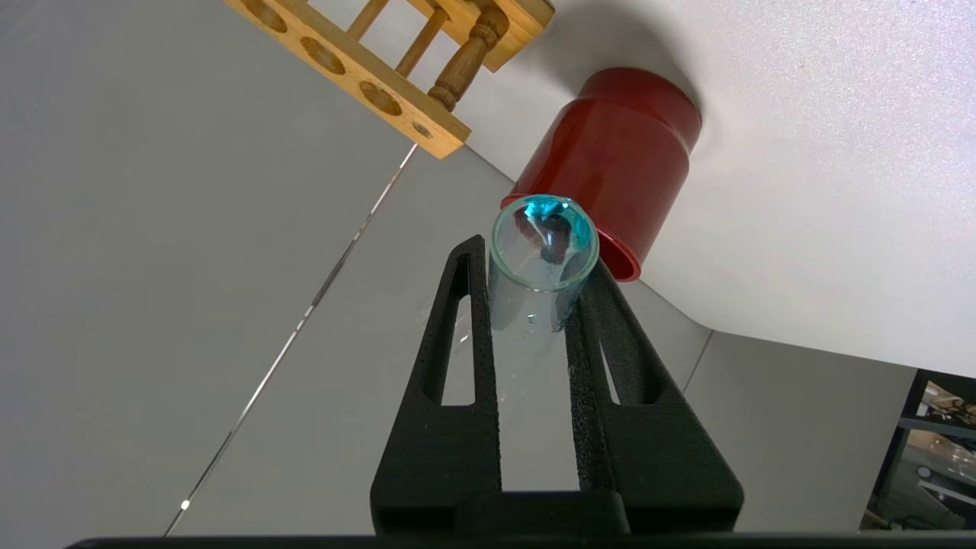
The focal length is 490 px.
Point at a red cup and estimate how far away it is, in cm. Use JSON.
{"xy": [608, 161], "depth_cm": 23.4}
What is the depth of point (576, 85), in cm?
29.0
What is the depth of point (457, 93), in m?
0.235
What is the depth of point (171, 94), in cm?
37.1
